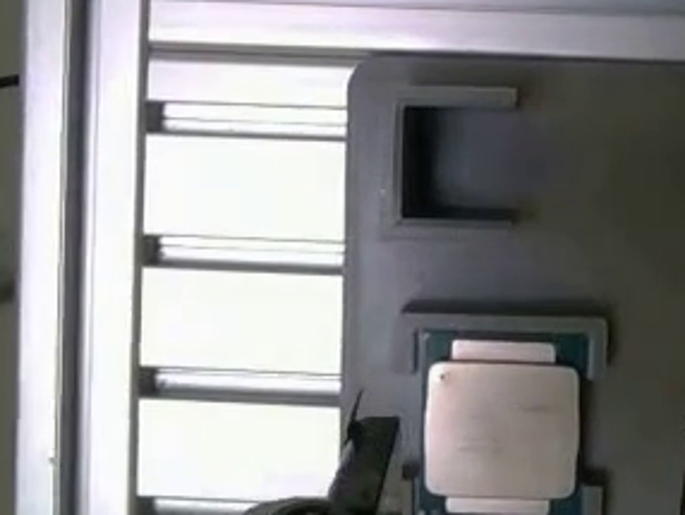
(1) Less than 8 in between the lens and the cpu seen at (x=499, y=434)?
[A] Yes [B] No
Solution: [B] No
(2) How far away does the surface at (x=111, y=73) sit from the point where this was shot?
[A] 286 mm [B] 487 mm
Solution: [A] 286 mm
